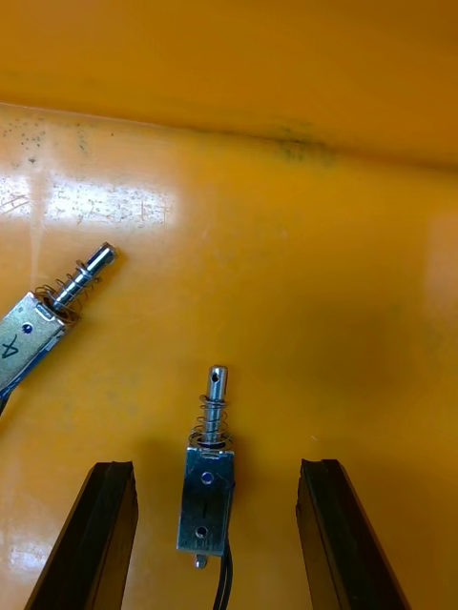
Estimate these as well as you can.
Find the depth of the spot at (139, 495). (in centimetres) No need to be exact. -> 12 cm
Depth estimate for the spot at (279, 450), please. (in centimetres) No need to be exact. -> 12 cm
the camera and the spot at (435, 191) more than 24 cm apart? -> no
What's the camera depth reading for the spot at (282, 196)? (in centimetres) No need to be exact. -> 12 cm
Which one is less deep in the scene, the spot at (96, 69) or the spot at (20, 248)? -> the spot at (96, 69)
What is the distance between the camera and the spot at (99, 484)? (in centimetres) No need to be exact. -> 10 cm
